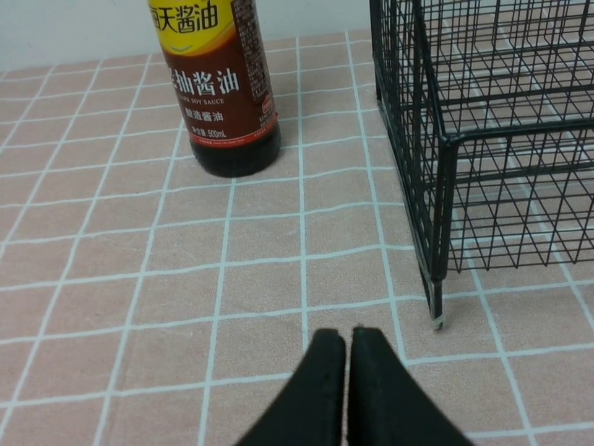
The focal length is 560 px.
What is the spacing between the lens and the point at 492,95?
0.42 meters

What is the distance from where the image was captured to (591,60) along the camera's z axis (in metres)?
0.46

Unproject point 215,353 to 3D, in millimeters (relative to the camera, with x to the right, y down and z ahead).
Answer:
(-43, 69, 297)

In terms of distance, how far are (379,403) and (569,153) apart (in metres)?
0.35

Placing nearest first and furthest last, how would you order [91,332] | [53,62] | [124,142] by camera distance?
[91,332] → [124,142] → [53,62]

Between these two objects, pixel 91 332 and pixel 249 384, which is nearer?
pixel 249 384

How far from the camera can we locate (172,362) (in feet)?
0.97

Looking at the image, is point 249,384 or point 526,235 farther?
point 526,235

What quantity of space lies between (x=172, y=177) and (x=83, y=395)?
6.94 inches

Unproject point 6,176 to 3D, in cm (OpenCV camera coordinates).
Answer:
(-22.0, -3.5, 44.3)

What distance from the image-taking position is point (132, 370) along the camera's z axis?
296 mm

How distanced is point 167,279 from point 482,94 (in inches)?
11.14

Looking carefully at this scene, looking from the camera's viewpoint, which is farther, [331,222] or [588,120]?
[331,222]

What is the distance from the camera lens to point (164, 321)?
12.49 inches

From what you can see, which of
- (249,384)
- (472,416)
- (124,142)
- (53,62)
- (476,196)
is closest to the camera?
(472,416)

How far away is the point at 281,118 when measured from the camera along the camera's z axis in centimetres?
45.7

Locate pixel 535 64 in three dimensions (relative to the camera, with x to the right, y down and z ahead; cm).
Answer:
(20.3, -13.5, 46.6)

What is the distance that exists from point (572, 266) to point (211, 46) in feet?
0.81

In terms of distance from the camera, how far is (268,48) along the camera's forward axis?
0.55 meters

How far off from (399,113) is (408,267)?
3.73 inches

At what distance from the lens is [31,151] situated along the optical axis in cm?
46.7

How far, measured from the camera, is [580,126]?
0.20 meters

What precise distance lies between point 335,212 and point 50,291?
0.589 ft
